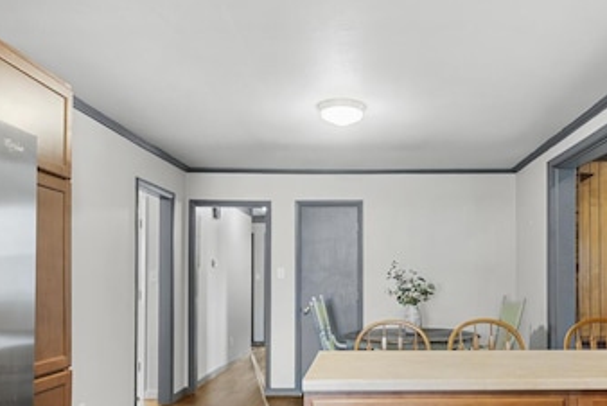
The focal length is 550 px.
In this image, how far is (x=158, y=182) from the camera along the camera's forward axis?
519cm

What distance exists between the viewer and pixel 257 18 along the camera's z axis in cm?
259

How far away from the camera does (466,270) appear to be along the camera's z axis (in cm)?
568

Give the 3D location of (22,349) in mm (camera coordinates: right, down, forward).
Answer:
(-933, 498, 1918)

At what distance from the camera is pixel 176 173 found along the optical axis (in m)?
5.68

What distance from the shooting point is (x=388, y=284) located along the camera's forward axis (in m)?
5.72

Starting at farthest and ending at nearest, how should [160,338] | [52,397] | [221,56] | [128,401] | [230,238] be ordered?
[230,238] > [160,338] > [128,401] > [221,56] > [52,397]

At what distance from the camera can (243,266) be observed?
860 centimetres

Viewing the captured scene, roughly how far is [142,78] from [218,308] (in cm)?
412

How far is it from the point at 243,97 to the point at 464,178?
2.99 m

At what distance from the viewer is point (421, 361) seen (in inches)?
85.4

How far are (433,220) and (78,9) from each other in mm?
4056

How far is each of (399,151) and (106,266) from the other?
2.66 meters

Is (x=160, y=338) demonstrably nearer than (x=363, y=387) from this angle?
No

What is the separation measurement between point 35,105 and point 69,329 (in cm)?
96

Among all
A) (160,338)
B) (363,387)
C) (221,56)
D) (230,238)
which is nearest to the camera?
(363,387)

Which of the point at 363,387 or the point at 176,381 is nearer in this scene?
the point at 363,387

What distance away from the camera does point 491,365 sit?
80.2 inches

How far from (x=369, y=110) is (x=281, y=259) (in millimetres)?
2376

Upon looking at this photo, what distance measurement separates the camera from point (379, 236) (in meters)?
5.80

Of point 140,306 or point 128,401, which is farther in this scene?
point 140,306

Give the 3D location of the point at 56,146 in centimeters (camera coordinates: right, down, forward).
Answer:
(-103, -22, 251)

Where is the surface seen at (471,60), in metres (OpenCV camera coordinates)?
(0.89, -0.74, 2.95)
